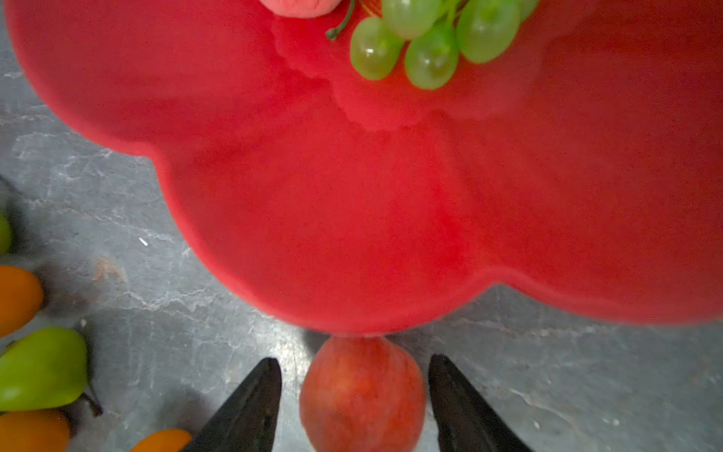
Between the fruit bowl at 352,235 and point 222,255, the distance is 0.034 m.
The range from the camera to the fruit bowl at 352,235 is 0.072 m.
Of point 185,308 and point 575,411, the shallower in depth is point 575,411.
